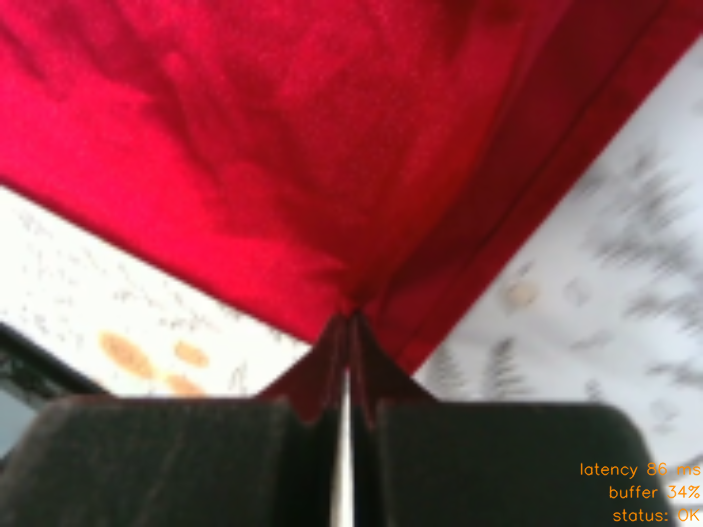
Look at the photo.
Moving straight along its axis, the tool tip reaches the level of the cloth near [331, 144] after 2cm.
